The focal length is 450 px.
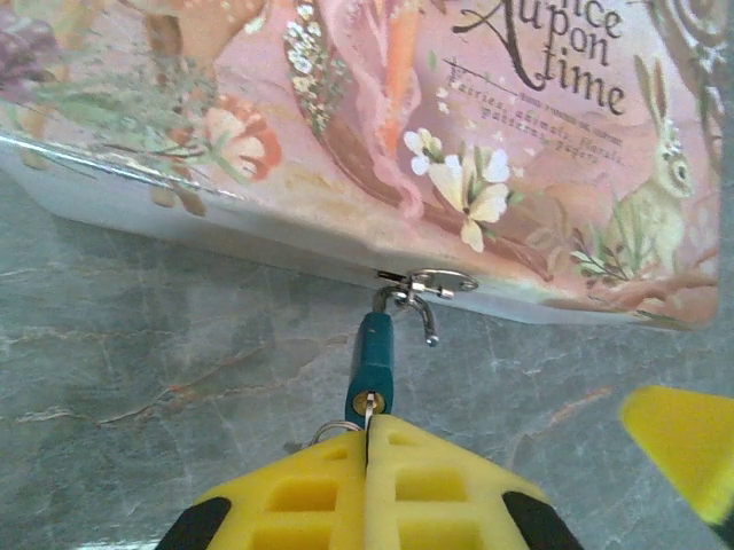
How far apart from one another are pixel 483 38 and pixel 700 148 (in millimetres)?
109

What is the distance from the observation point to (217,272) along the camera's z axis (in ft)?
0.579

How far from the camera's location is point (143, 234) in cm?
16.1

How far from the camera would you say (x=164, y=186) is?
92 millimetres

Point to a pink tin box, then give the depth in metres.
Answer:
(343, 114), 0.110 metres

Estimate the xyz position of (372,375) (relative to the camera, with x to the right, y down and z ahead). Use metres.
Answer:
(0.003, 0.023, 0.105)

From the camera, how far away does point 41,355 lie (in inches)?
5.90

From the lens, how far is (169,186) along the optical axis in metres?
0.092

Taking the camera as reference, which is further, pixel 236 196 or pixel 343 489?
pixel 236 196

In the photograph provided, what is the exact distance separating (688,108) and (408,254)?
144mm

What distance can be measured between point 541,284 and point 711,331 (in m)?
0.269

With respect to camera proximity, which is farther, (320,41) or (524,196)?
(524,196)

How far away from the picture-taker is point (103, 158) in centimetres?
8.6

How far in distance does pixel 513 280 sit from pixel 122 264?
0.442 feet

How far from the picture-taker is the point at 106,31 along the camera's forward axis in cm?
8.8

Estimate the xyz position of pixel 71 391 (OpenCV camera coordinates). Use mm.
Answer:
(-99, 39, 153)

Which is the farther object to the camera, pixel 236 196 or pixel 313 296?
pixel 313 296

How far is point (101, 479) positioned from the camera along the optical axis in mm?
154
